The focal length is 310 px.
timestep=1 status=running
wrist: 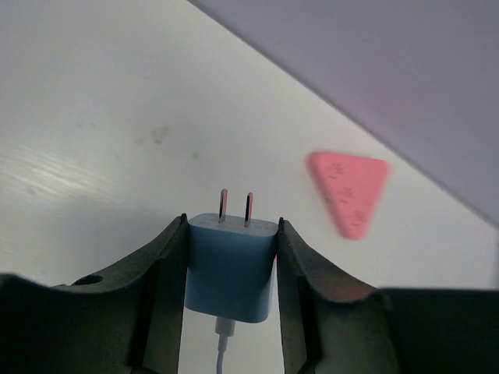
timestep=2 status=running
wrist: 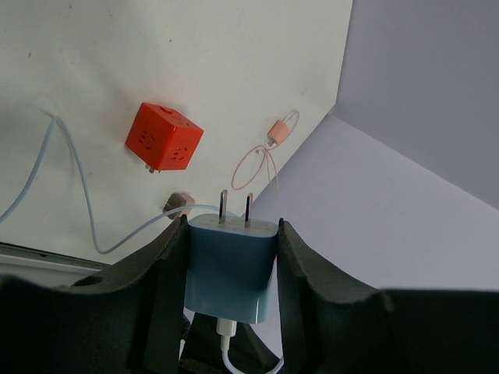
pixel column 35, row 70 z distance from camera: 25.0cm
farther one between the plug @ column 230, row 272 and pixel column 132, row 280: The plug @ column 230, row 272
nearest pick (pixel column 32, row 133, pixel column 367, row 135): Pixel column 32, row 133
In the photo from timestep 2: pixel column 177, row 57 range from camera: 35.8cm
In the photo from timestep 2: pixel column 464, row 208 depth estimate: 86.1cm
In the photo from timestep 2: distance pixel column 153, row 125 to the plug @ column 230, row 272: 26.0cm
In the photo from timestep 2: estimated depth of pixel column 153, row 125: 34.9cm
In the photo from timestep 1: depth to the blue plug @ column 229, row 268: 13.5cm
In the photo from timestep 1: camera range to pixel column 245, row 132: 40.9cm
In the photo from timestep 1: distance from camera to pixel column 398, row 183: 55.8cm
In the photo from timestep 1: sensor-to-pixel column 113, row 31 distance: 33.4cm
